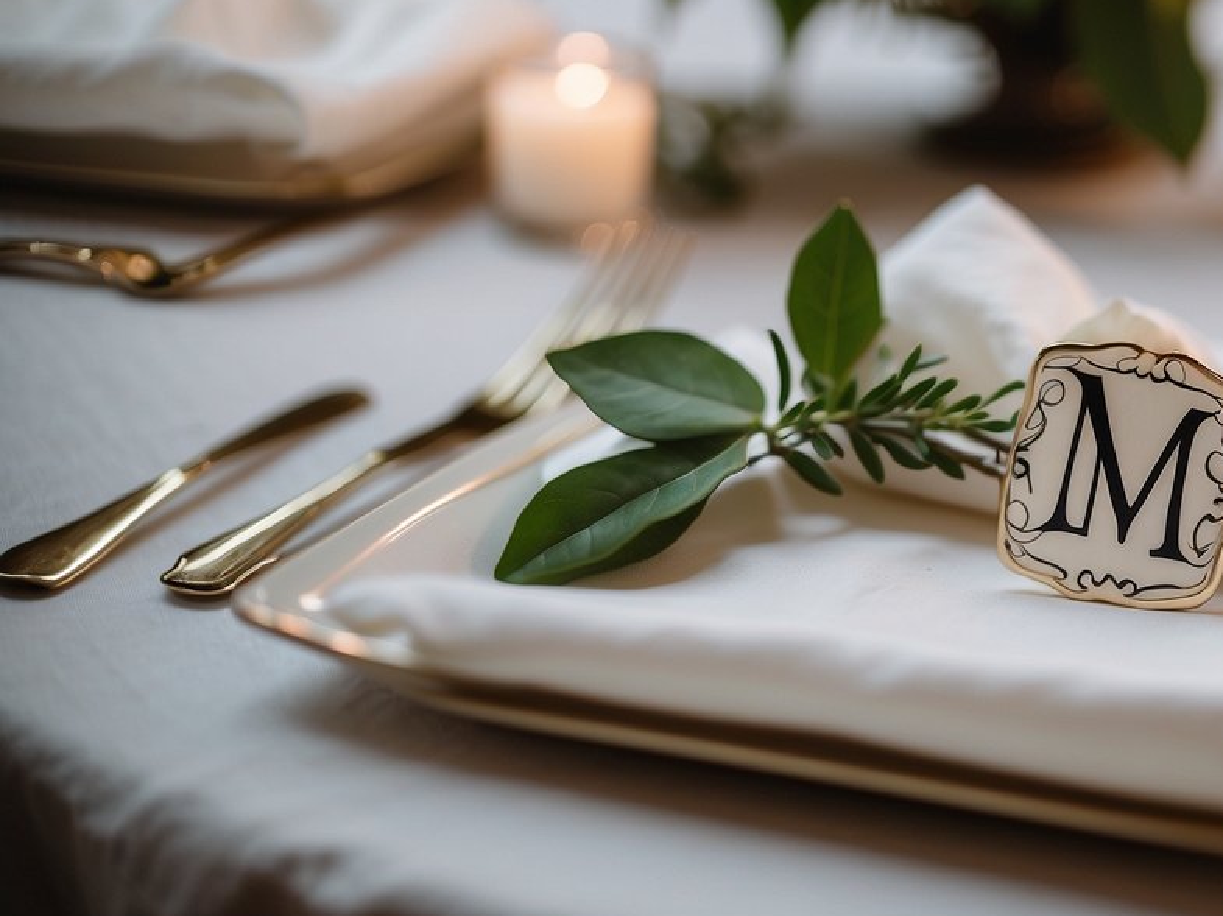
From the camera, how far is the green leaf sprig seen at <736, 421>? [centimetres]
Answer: 51.7
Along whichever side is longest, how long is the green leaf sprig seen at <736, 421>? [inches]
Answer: 3.9
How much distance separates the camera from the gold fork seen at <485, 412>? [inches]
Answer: 23.4
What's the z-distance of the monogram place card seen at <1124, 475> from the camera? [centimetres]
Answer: 49.5
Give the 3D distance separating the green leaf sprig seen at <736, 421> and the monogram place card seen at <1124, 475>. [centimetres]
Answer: 7.5
